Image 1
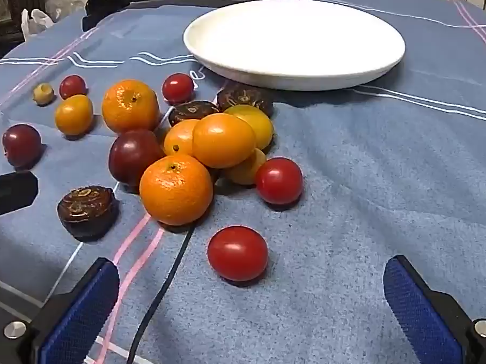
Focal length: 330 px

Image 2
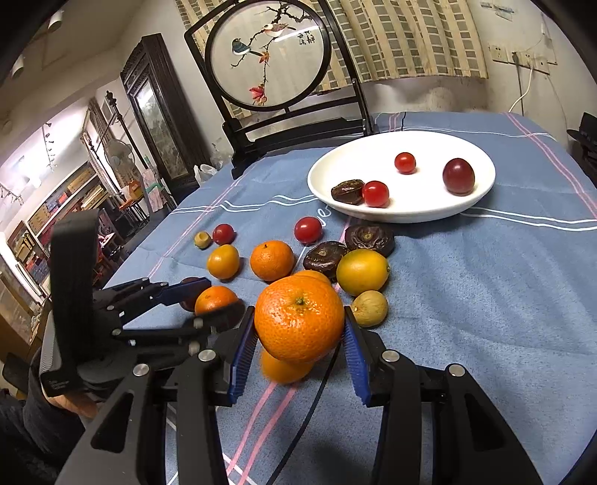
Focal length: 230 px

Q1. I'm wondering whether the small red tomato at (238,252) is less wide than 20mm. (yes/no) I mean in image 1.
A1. No.

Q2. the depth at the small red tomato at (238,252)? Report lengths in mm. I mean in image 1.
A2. 161mm.

